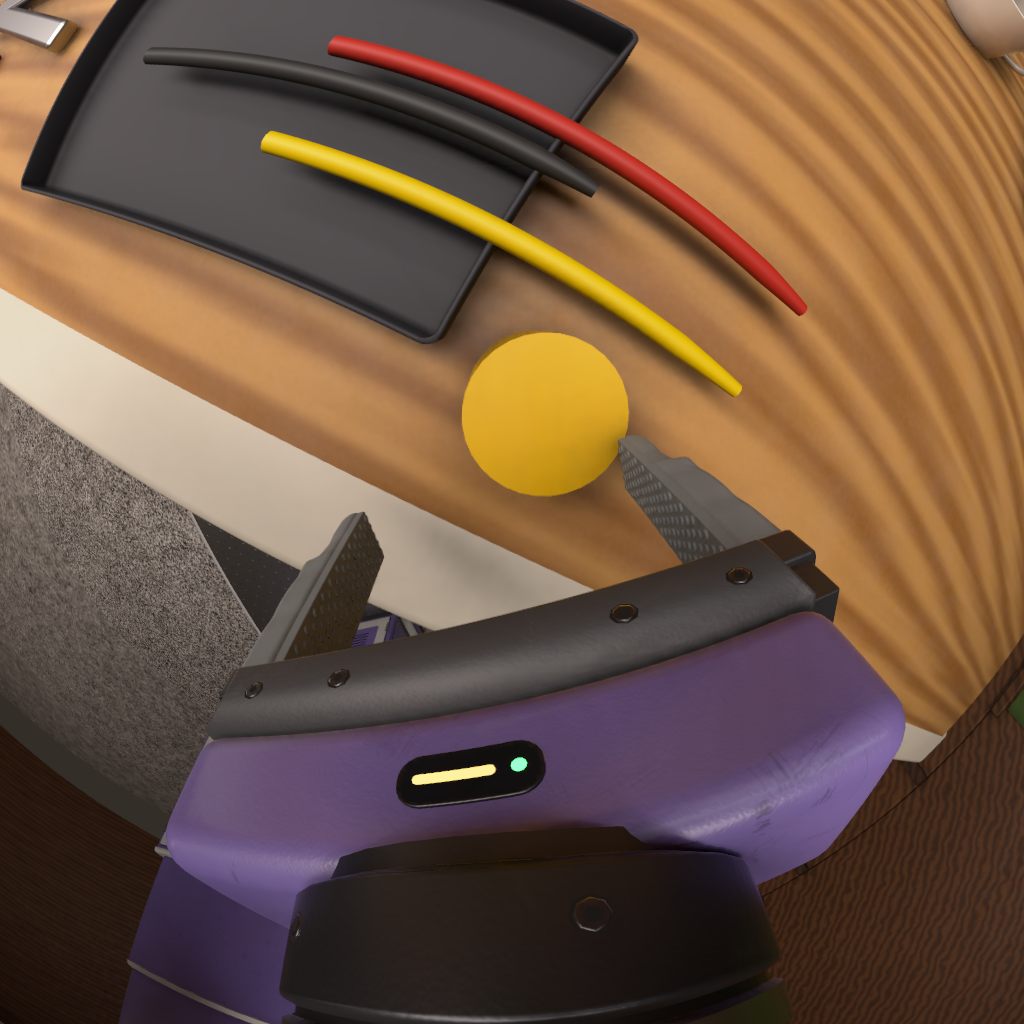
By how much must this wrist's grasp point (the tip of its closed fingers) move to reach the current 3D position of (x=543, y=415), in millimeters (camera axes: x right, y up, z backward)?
(20, 35, 7)

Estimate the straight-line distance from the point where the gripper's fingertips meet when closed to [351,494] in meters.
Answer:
0.101

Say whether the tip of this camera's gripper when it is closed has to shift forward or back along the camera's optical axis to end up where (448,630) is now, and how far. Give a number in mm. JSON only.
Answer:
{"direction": "back", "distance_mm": 109}

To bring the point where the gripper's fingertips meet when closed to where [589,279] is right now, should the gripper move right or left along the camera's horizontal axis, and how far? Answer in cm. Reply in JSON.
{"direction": "right", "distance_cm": 4.0}

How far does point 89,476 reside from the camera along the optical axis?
112.8 centimetres

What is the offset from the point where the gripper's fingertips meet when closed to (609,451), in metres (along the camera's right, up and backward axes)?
(0.049, 0.021, 0.000)

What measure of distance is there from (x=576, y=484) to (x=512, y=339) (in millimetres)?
68

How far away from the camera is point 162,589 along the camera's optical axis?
134.0 centimetres

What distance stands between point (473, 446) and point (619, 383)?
6.6 cm

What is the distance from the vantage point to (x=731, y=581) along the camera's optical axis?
6.6 centimetres

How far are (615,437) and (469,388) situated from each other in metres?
0.065

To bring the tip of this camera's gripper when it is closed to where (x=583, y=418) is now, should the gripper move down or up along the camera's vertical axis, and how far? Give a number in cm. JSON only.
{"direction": "up", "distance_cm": 3.4}

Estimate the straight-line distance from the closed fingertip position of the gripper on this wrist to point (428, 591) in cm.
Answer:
11.0

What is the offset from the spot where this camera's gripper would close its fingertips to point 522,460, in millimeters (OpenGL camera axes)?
(12, 17, 0)

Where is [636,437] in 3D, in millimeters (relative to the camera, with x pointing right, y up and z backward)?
(50, 30, -171)

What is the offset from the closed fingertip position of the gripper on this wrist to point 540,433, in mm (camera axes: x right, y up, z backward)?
(19, 28, 4)

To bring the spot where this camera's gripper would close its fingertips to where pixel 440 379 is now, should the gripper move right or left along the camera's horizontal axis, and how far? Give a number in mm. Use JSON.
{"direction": "left", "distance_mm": 29}

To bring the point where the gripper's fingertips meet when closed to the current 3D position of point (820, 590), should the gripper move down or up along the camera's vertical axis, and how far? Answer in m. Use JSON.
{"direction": "down", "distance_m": 0.020}

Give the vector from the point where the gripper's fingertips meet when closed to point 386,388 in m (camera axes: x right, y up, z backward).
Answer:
(-0.058, 0.059, -0.032)

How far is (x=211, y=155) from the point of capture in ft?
0.483
